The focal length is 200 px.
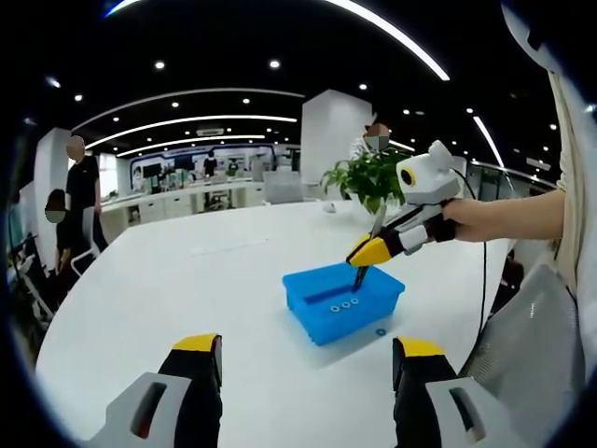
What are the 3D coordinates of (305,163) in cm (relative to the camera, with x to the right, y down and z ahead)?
(-9.4, -145.8, 345.5)

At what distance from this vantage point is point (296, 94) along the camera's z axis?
117.31 inches

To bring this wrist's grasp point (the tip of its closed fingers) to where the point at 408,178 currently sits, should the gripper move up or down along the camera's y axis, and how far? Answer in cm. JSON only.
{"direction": "up", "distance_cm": 14.2}

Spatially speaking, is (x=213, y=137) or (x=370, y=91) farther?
(x=213, y=137)

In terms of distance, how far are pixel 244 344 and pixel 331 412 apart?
5.77 inches

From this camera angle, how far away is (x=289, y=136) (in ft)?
15.109

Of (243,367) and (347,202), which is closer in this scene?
(243,367)

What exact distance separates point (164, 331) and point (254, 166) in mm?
3191

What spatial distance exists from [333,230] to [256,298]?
0.457 m

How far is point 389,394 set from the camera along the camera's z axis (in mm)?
164

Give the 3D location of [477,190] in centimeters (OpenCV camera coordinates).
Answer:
(441.0, -136.9, 371.2)

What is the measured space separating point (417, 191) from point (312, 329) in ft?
0.737

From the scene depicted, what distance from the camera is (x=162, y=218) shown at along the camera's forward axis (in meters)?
2.009

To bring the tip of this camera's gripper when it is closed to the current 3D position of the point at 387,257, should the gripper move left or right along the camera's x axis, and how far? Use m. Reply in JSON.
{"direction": "right", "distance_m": 0.087}

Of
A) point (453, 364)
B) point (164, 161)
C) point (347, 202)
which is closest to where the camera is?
point (453, 364)

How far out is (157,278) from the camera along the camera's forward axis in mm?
359

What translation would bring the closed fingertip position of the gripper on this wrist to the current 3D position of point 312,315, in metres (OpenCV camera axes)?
(-0.001, 0.033, 0.119)

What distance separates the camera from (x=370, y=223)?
84.6 centimetres

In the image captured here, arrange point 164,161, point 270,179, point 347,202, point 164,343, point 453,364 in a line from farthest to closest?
point 164,161, point 270,179, point 347,202, point 164,343, point 453,364

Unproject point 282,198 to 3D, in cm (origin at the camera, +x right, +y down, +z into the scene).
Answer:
(-31.6, -49.1, 214.3)

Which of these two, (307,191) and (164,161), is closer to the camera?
(307,191)

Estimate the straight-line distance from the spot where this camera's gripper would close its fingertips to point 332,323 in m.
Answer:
0.124

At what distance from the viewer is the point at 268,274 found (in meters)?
0.419

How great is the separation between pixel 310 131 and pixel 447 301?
11.721 feet

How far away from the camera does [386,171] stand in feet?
2.221

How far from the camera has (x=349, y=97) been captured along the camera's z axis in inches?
104.30

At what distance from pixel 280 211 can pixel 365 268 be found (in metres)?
0.823
